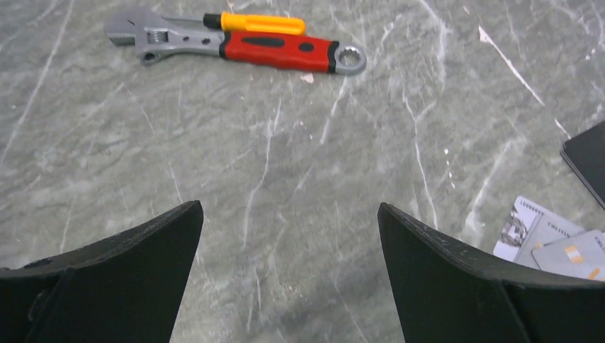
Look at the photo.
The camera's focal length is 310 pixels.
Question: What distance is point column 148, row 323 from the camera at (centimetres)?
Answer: 10.0 cm

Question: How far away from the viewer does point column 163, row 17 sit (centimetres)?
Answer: 31.0 cm

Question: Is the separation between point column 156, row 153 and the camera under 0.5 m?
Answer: yep

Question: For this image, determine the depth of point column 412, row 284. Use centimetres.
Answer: 10.5 cm

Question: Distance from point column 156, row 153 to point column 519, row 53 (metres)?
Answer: 0.343 m

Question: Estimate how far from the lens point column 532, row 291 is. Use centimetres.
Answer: 5.1 cm

